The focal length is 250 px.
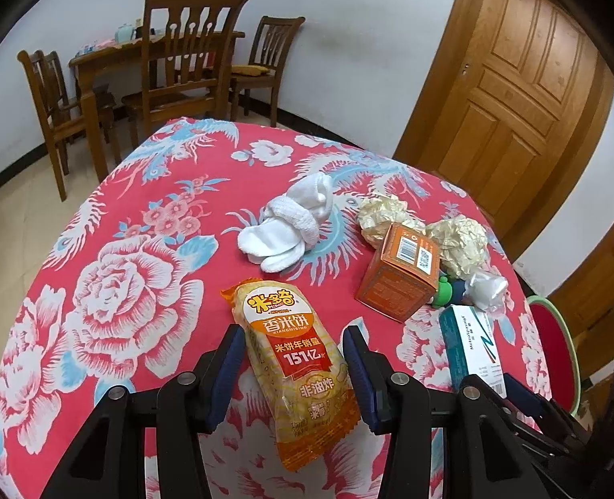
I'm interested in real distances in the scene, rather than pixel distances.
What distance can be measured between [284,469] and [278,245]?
14.8 cm

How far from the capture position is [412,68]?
1025mm

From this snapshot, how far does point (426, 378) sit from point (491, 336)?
0.260ft

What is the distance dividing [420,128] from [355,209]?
129.2 cm

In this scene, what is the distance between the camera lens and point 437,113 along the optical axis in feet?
3.93

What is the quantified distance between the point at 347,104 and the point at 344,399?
1.69 m

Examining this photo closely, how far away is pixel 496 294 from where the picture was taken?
0.16 metres

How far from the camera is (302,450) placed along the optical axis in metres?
0.07

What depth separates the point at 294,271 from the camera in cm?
18.9

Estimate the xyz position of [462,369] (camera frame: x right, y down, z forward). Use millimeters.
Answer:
(120, 87, 145)

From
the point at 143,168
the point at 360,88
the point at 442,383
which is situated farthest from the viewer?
the point at 360,88

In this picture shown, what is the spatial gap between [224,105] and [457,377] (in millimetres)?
1477

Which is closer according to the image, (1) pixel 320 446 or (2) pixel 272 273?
(1) pixel 320 446

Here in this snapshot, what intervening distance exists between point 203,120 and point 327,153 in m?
0.21

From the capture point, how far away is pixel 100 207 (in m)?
0.18

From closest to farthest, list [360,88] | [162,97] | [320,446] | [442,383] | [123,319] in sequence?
[320,446] < [123,319] < [442,383] < [162,97] < [360,88]

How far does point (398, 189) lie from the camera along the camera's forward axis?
1.075 ft

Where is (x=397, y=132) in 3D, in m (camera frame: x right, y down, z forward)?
(0.546, -0.710, 1.309)

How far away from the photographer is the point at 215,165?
263mm

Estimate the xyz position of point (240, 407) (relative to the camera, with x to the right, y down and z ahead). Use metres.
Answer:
(-0.037, 0.088, 0.115)

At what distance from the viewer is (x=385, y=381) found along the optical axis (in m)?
0.08

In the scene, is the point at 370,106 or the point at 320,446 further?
the point at 370,106

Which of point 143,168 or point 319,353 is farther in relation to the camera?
point 143,168
